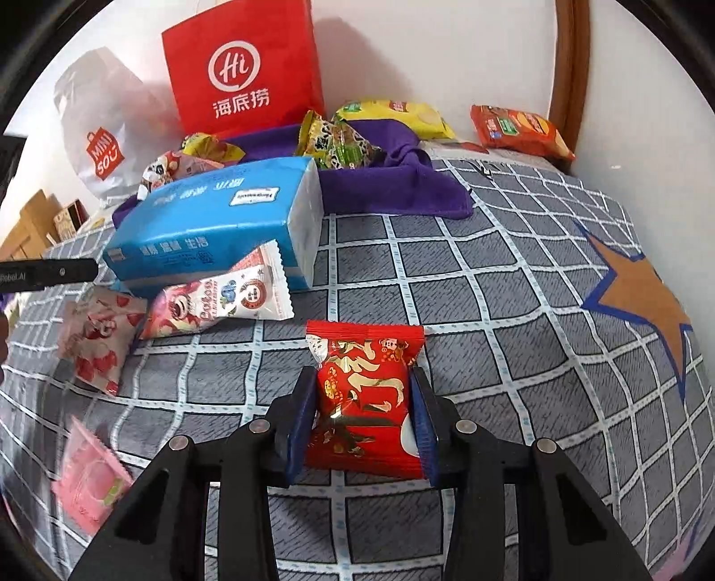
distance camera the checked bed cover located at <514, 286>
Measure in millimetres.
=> 155 millimetres
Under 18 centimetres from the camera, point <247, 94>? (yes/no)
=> no
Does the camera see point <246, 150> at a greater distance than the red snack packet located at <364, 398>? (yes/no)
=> yes
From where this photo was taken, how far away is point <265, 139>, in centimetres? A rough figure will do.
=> 33 centimetres
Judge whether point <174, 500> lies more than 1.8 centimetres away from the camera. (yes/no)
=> yes
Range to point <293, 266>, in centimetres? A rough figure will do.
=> 14 centimetres
